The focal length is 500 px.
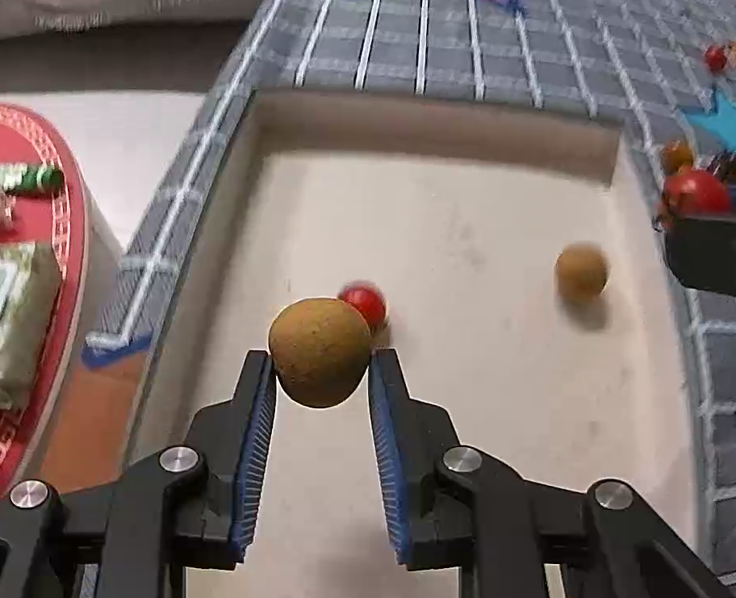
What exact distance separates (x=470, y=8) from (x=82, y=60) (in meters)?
1.290

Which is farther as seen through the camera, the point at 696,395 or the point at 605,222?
the point at 605,222

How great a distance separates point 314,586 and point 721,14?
2.088ft

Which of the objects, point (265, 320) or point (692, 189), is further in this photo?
point (265, 320)

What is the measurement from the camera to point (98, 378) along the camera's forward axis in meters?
0.190

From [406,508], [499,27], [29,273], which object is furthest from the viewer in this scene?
[29,273]

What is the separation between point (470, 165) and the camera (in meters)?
0.255

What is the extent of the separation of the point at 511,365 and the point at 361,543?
93 millimetres

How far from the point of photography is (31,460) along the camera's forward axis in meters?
0.351

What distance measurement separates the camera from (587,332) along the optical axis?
0.211m

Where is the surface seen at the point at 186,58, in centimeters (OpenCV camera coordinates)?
(-46.9, -62.2, 112.4)

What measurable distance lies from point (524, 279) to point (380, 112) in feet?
0.375

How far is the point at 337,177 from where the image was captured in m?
0.249

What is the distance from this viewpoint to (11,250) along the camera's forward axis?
380 millimetres

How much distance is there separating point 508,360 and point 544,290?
4.0 centimetres

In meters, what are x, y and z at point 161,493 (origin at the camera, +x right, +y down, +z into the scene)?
(-0.032, 0.032, 0.070)

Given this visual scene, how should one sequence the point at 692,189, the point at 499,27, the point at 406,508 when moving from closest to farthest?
the point at 406,508 → the point at 692,189 → the point at 499,27

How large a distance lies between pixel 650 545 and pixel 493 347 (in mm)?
147

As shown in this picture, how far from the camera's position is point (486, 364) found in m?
0.203

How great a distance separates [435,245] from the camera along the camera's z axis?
0.230 m

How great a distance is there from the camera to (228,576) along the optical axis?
0.522 feet

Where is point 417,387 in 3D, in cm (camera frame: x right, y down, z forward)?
(2.0, 3.6, 19.7)

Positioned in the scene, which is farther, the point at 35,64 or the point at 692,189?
the point at 35,64
